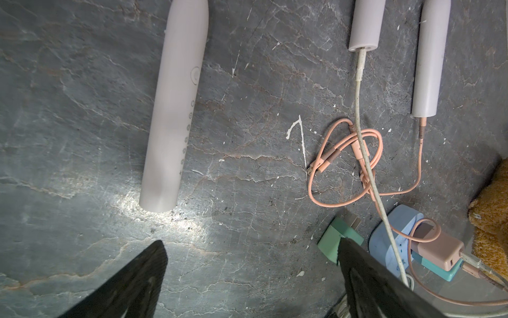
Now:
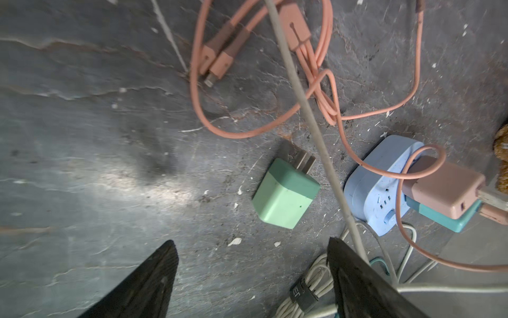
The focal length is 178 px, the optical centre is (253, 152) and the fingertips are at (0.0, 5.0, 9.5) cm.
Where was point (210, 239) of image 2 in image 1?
[288, 270]
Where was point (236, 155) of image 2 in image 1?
[316, 214]
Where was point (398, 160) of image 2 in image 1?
[407, 225]
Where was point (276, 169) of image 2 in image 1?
[340, 226]
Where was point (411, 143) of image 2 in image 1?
[415, 213]
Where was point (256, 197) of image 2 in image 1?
[320, 242]
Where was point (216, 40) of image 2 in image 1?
[325, 156]
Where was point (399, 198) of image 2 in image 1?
[409, 252]
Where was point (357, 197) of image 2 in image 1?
[381, 248]
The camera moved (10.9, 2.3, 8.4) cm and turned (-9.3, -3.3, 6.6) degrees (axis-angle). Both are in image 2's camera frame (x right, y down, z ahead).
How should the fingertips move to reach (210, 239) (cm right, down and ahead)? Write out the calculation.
Match in image 1: (288, 270)
Lens distortion: small
Without the rotation = (288, 270) rotated by (9.3, 3.3, -6.6) degrees = (306, 229)
Parallax in x = 306 - 210 = 96 px
Pixels from centre = 306 - 253 = 53 px
Depth = (focal length * move right - pixels from centre * move ahead) / parallax = (178 * 10.9 - 53 * 8.4) / 96 = (1940.2 - 445.2) / 96 = 1495 / 96 = 15.6 cm
Right of the camera: about -3.8 cm
Down from the camera: about 7.2 cm
From the fingertips = (right, down, depth) - fingertips = (-3.8, 7.2, 15.6) - (0.0, 5.0, 9.5) = (-3.8, 2.2, 6.1) cm
Between the fingers? no
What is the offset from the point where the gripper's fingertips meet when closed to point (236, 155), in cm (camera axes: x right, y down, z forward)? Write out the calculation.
Match in image 1: (316, 214)
Lens distortion: small
Without the rotation = (316, 214) rotated by (9.3, 3.3, -6.6) degrees = (330, 176)
Parallax in x = 330 - 236 = 94 px
Pixels from centre = 330 - 253 = 77 px
Depth = (focal length * move right - pixels from centre * move ahead) / parallax = (178 * 10.9 - 77 * 8.4) / 94 = (1940.2 - 646.8) / 94 = 1293.4 / 94 = 13.8 cm
Right of the camera = (x - centre x) * depth / focal length = (236 - 253) * 13.8 / 178 = -1.3 cm
Down from the camera = (y - centre y) * depth / focal length = (155 - 152) * 13.8 / 178 = 0.2 cm
From the fingertips = (right, down, depth) - fingertips = (-1.3, 0.2, 13.8) - (0.0, 5.0, 9.5) = (-1.3, -4.8, 4.3) cm
Between the fingers? no
